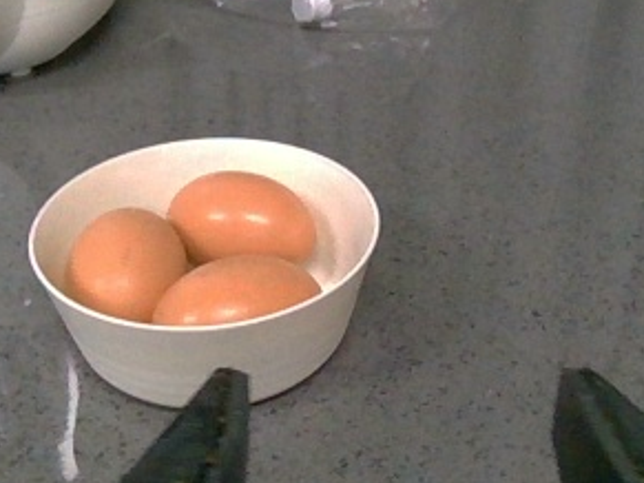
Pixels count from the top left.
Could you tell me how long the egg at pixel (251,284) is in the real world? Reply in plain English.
The true length of the egg at pixel (251,284), not its pixel size, is 4.9 centimeters.
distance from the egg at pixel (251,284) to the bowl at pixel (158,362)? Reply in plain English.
The segment joining the egg at pixel (251,284) and the bowl at pixel (158,362) has a length of 3.7 centimeters.
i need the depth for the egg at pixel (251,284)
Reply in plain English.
The estimated depth of the egg at pixel (251,284) from the camera is 27.4 centimeters.
